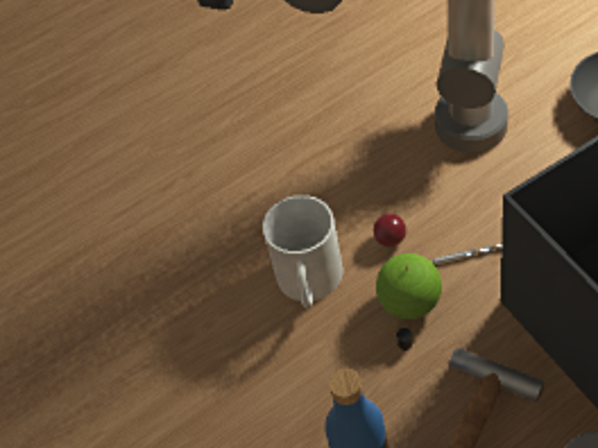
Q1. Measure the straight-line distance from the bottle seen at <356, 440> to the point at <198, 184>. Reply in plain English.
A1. As the crow flies, the bottle seen at <356, 440> to the point at <198, 184> is 0.53 m.

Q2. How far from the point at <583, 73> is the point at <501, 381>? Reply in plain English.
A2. Measured in 3D, the distance from the point at <501, 381> to the point at <583, 73> is 0.49 m.

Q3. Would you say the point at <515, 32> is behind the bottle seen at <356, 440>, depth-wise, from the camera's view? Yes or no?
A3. Yes

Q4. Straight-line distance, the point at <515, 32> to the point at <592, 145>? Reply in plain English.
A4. A string stretched from the point at <515, 32> to the point at <592, 145> would measure 0.46 m.

